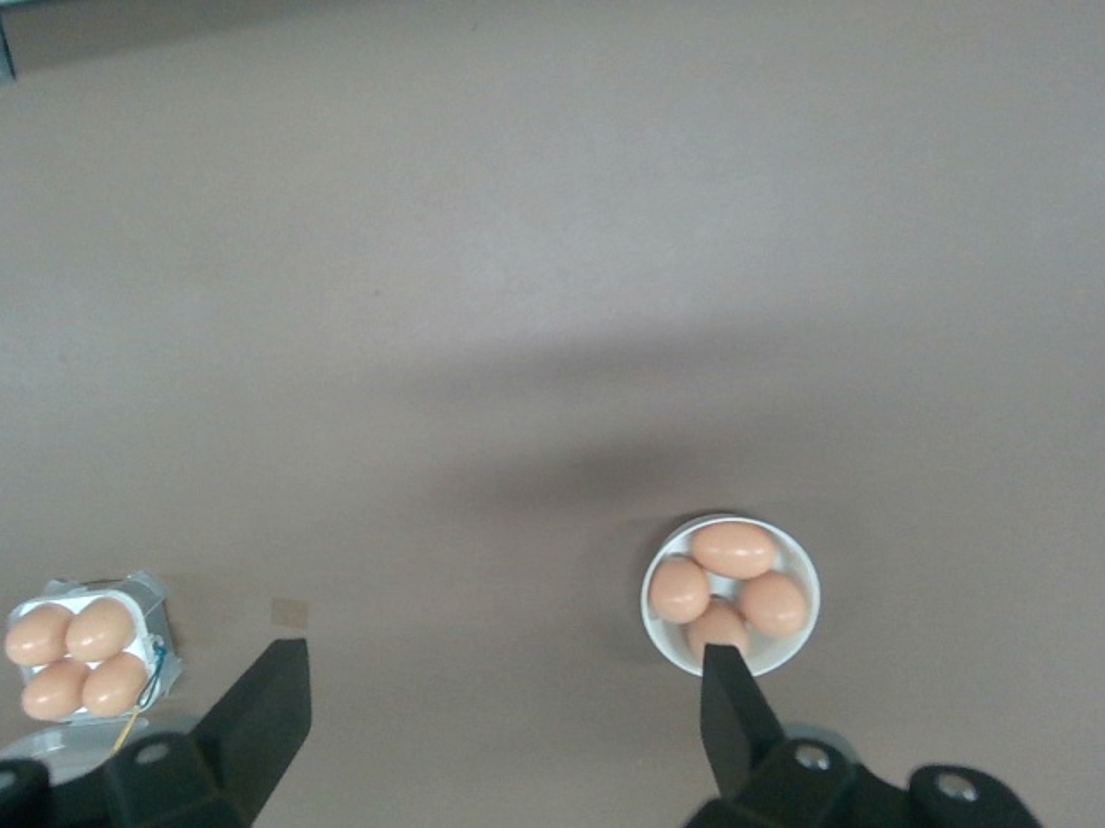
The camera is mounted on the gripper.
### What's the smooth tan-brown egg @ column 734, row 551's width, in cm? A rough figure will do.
4 cm wide.

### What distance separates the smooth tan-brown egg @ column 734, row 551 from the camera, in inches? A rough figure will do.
18 in or so.

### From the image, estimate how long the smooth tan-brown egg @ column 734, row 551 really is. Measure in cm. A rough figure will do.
About 6 cm.

